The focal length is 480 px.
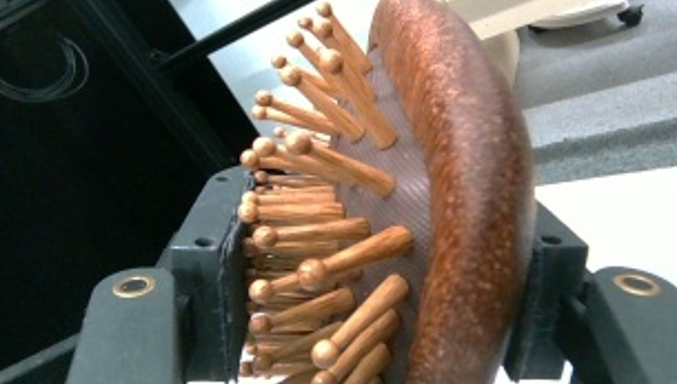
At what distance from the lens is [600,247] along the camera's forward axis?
0.30m

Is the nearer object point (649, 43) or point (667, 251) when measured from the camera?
point (667, 251)

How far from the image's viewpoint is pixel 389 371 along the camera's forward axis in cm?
8.8

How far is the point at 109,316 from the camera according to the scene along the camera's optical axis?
0.07 metres

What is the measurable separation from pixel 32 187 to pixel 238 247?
1.33 metres

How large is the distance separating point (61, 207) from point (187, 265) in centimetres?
135.3

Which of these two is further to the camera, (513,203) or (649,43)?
(649,43)

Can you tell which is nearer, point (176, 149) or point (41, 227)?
point (41, 227)

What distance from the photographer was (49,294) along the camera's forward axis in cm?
119.8

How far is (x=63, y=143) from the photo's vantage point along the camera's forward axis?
1.25m

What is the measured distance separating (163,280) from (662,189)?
326mm

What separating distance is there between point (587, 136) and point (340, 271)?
54.50 inches

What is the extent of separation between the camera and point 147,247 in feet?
4.63

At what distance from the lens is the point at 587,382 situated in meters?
0.08

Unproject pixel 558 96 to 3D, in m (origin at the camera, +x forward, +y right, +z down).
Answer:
(1.483, 0.666, -0.292)

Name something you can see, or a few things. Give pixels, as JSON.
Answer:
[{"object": "wooden hairbrush", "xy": [425, 229]}]

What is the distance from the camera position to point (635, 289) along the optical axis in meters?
0.08

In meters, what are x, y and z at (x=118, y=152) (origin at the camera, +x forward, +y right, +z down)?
(1.353, -0.633, -0.115)
